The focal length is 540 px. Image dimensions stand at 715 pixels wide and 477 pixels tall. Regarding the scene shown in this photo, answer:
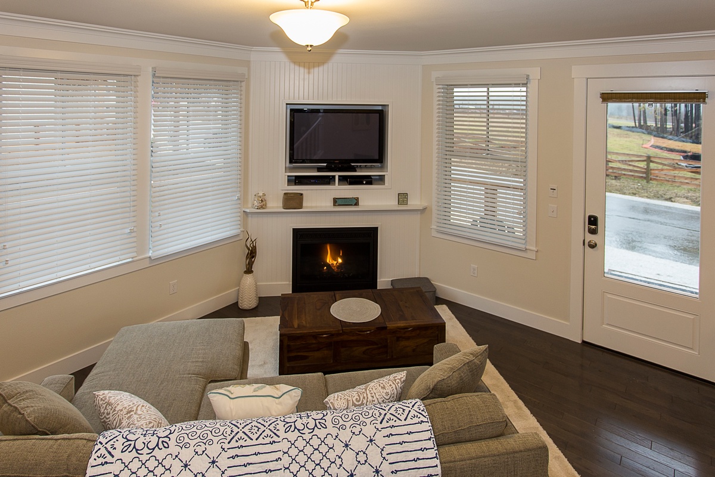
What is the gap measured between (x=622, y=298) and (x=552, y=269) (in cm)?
61

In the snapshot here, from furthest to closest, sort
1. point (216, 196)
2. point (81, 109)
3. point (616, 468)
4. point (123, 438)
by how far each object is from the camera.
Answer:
1. point (216, 196)
2. point (81, 109)
3. point (616, 468)
4. point (123, 438)

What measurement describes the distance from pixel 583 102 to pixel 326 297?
2.54 metres

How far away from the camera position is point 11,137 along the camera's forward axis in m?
3.35

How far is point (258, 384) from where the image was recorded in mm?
2229

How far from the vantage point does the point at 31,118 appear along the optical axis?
3.44 m

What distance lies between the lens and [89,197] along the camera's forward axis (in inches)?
151

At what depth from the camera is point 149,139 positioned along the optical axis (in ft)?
14.0

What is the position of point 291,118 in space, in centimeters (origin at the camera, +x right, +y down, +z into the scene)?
(-63, -115, 514)

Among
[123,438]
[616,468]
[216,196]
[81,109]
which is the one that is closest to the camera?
[123,438]

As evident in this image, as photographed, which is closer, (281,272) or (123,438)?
(123,438)

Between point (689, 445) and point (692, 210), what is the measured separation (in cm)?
163

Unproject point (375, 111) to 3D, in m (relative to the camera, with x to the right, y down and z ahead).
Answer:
(0.18, -1.25, 5.27)

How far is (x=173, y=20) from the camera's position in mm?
3631

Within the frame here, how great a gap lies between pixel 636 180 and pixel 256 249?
3391 millimetres

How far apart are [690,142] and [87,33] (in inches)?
169

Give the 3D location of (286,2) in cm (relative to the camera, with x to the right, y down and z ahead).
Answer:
(-41, -136, 309)

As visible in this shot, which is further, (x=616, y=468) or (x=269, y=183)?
(x=269, y=183)

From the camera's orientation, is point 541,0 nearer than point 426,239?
Yes

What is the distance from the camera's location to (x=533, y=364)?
4035mm

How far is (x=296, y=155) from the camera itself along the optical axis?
205 inches

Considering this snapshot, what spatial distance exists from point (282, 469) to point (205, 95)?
12.1 feet

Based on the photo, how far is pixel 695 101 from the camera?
365 cm
